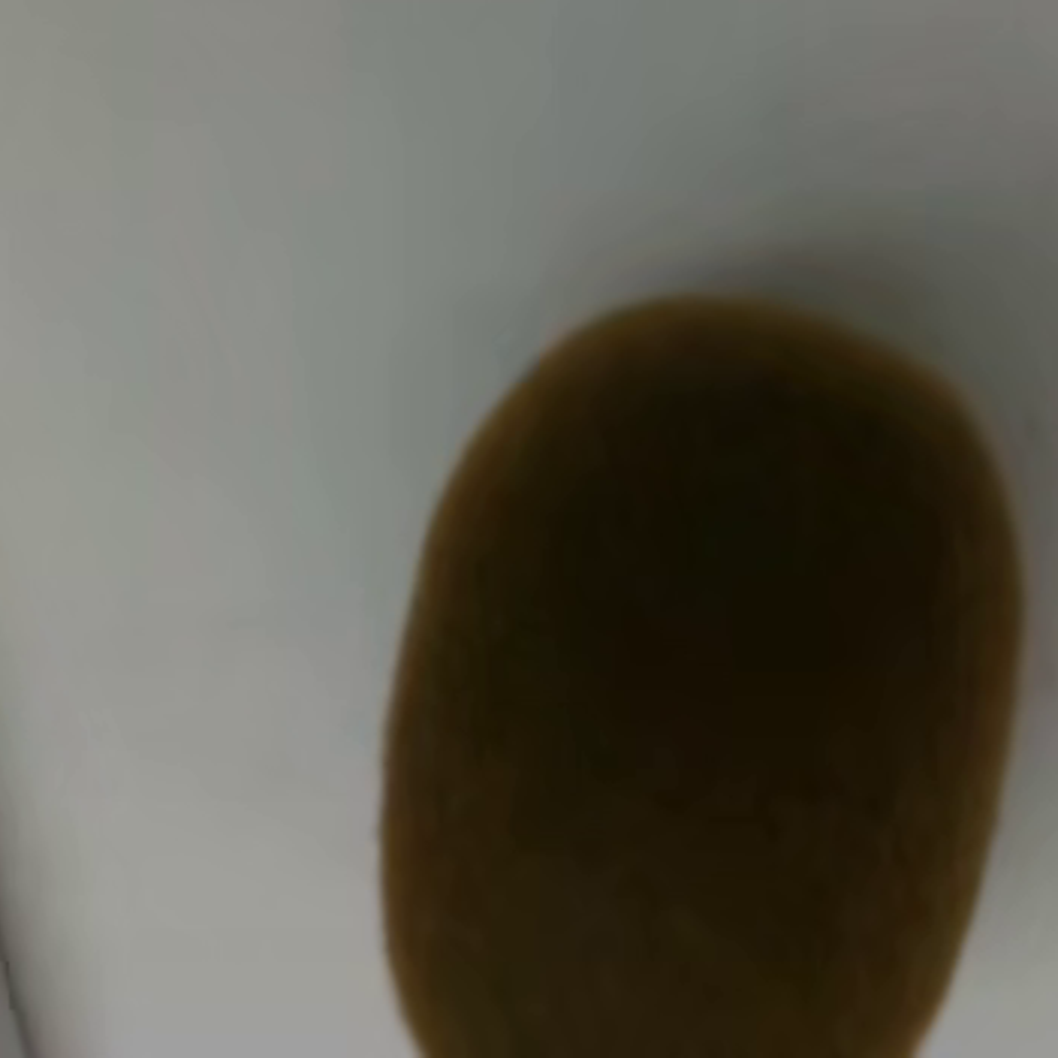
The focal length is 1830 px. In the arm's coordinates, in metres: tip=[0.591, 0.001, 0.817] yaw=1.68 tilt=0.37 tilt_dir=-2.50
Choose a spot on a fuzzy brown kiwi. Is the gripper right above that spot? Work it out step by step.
Fuzzy brown kiwi: pixel (697, 743)
Spot straight below the gripper: (696, 543)
Error right in the image ≈ 0.002 m
Error up in the image ≈ -0.014 m
Image right, in the arm's axes = (cos(yaw), sin(yaw)) = (cos(1.68), sin(1.68)) = (-0.109, 0.994)
Image up, in the arm's axes = (-sin(yaw), cos(yaw)) = (-0.994, -0.109)
Move = error right · image right + error up · image up = 0.002 · (-0.109, 0.994) + (-0.014) · (-0.994, -0.109) = (0.014, 0.004) m
New position = tip + move = (0.591, 0.001) + (0.014, 0.004) = (0.605, 0.005) m
Distance to move = √(0.014² + 0.004²) = 0.015 m
Lined up (within 0.02 m)? 0.015 < 0.02, so yes
